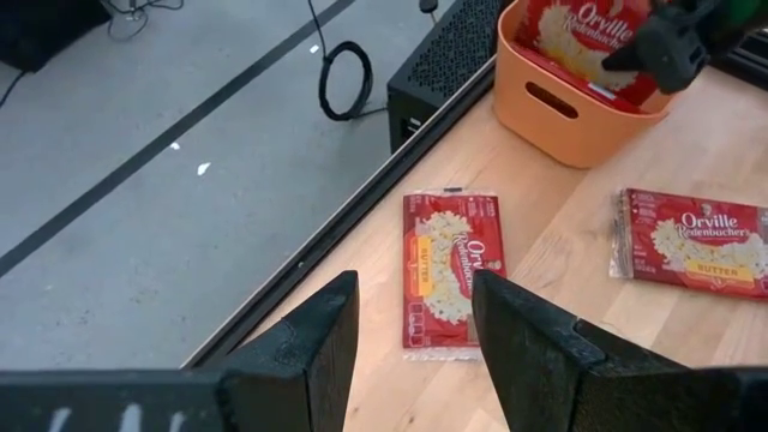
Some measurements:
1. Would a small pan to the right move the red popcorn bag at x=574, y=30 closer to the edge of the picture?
no
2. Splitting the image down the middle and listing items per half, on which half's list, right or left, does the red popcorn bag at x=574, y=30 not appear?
left
